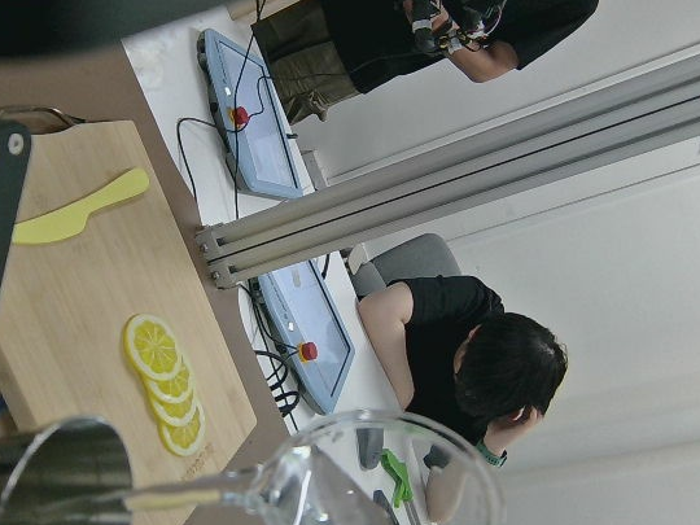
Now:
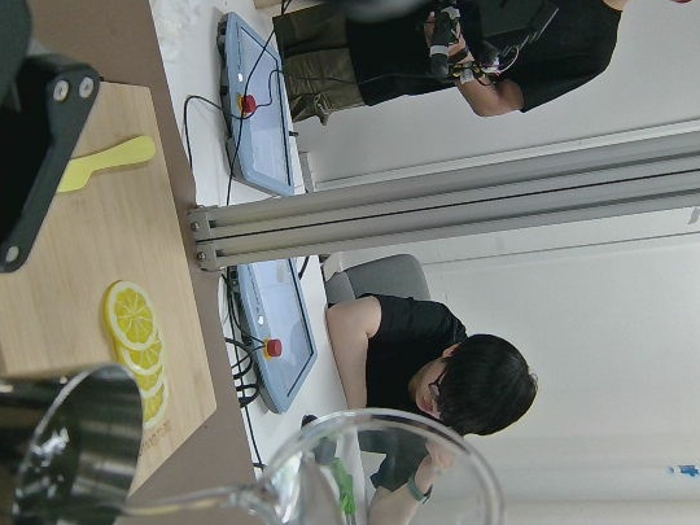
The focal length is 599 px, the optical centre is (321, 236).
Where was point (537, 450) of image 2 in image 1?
[597, 405]
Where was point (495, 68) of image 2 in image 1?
[481, 31]
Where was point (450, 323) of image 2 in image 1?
[484, 295]
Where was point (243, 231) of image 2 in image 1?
[253, 243]
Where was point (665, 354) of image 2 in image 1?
out of view
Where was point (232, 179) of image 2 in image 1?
[238, 192]
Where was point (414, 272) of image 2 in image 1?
[440, 250]
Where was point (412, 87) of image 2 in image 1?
[403, 66]
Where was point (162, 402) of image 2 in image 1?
[200, 426]
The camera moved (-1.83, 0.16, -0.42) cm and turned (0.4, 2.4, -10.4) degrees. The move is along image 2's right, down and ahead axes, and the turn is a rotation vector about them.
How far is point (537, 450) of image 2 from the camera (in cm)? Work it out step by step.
Same point in image 1: (597, 405)
Lens distortion: small
Without the rotation = (597, 405) rotated by (-0.4, -2.4, 10.4) degrees = (533, 451)
Shift in x = 533 - 537 = -4 px, too small to triangulate
Depth ~ 263.4 cm
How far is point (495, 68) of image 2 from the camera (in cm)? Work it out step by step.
Same point in image 1: (481, 31)
Lens distortion: small
Without the rotation = (481, 31) rotated by (-0.4, -2.4, 10.4) degrees = (488, 67)
Shift in x = 488 - 495 = -7 px, too small to triangulate
Depth ~ 116.2 cm
